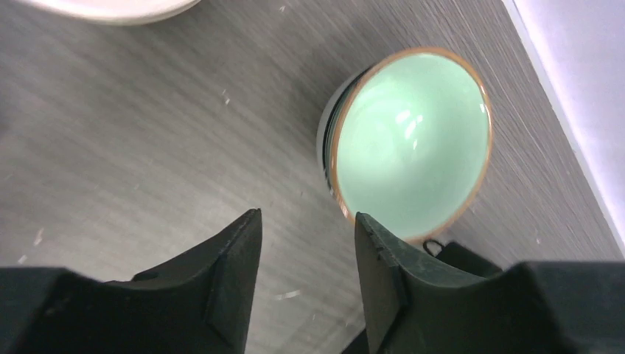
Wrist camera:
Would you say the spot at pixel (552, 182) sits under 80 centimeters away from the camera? Yep.
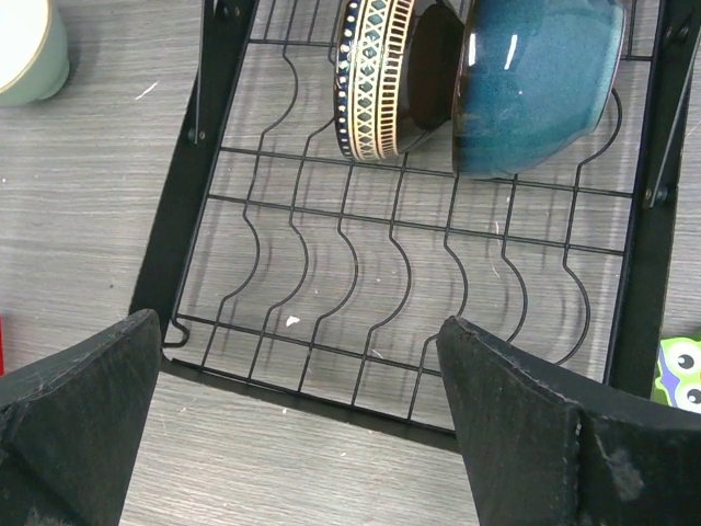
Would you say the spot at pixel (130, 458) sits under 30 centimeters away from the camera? Yep.
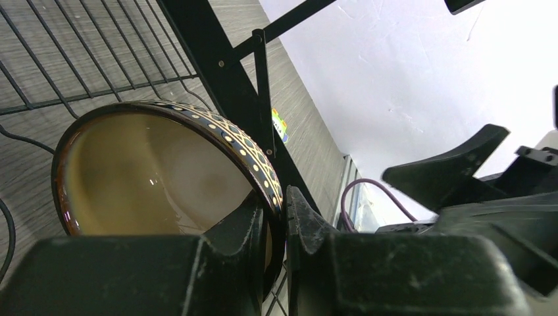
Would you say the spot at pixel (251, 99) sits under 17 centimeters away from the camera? Nope.
